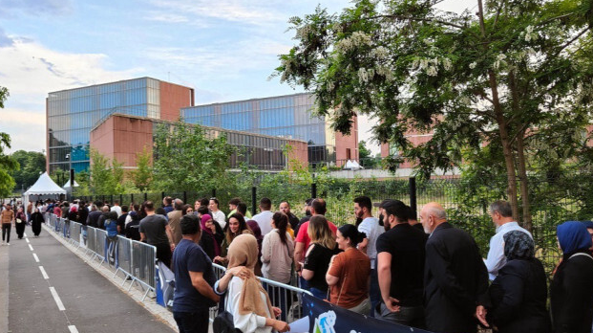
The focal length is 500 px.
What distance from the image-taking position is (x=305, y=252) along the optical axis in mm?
7236

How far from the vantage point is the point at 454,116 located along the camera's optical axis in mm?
8803

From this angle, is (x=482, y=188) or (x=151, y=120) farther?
(x=151, y=120)

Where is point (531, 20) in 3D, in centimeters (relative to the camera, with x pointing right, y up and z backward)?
(373, 231, -795)

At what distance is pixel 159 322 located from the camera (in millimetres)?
8748

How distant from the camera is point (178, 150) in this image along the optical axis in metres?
24.0

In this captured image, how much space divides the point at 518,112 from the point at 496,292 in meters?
5.03

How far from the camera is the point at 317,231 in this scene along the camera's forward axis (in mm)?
5998

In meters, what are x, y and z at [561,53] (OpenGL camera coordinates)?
(4.52, 1.93, -8.54)

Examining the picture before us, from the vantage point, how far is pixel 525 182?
25.8ft

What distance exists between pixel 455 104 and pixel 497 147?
163 cm

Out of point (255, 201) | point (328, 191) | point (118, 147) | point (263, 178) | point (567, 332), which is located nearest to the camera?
point (567, 332)

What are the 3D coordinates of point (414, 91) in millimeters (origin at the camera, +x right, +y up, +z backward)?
(2000, 1266, -8465)

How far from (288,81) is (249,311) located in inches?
217

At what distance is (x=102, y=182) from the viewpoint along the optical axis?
45.2m

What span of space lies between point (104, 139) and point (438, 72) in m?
68.9

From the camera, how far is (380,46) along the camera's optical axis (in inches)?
324

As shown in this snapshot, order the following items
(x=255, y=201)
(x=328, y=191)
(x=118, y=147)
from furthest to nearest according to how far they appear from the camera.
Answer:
(x=118, y=147) > (x=255, y=201) > (x=328, y=191)

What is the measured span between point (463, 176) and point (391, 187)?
1.33 m

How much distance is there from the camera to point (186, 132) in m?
24.4

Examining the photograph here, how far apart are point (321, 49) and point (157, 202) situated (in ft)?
53.5

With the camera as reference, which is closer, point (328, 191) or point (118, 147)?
point (328, 191)

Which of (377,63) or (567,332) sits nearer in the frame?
(567,332)
